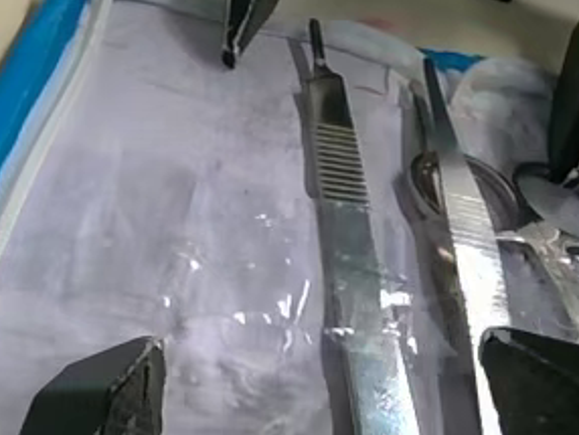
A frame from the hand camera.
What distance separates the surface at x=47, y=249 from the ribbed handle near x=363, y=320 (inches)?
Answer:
2.0
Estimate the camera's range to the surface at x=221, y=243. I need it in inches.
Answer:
5.3
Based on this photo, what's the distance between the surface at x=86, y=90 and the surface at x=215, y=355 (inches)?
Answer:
2.6
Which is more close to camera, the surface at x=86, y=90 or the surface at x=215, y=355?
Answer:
surface at x=215, y=355
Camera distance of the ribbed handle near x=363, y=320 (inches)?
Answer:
5.1
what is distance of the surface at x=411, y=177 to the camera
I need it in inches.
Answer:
6.4
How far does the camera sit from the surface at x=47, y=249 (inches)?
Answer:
4.9
